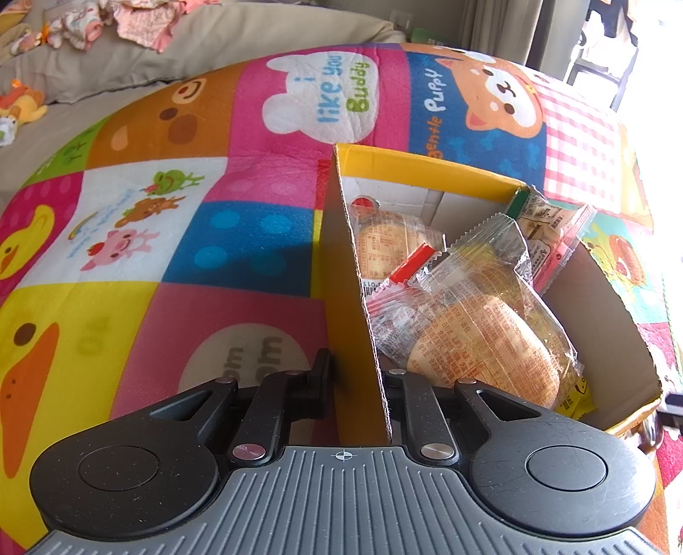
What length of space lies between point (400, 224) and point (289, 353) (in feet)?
0.364

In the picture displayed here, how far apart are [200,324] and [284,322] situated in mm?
49

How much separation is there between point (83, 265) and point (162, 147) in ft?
0.558

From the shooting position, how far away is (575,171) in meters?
0.355

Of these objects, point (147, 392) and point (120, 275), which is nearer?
point (147, 392)

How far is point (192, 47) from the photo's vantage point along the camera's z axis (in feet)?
2.274

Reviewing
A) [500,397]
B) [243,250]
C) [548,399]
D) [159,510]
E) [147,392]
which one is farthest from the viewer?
[243,250]

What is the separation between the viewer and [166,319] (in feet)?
0.548

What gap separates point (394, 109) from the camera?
320 millimetres

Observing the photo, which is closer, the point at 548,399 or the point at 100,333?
the point at 548,399

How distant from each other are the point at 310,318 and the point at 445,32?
101.9 centimetres

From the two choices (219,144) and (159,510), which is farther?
(219,144)

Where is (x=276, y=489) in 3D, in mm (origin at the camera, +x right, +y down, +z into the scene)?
(-12, 37, 48)

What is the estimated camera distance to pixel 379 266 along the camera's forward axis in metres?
0.185

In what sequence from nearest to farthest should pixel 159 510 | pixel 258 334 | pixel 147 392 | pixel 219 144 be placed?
pixel 159 510, pixel 147 392, pixel 258 334, pixel 219 144

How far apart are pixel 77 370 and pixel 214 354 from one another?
0.091m

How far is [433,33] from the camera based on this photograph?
28.27 inches

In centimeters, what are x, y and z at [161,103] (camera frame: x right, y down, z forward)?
(-21.9, -21.5, 29.4)

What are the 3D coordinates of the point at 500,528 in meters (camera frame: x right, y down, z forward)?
(0.026, 0.041, 0.036)

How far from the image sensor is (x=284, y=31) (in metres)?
0.702

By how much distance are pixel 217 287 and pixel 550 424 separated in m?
0.185

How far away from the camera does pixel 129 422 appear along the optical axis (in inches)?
2.39

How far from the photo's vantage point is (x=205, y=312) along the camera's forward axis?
17.5 cm
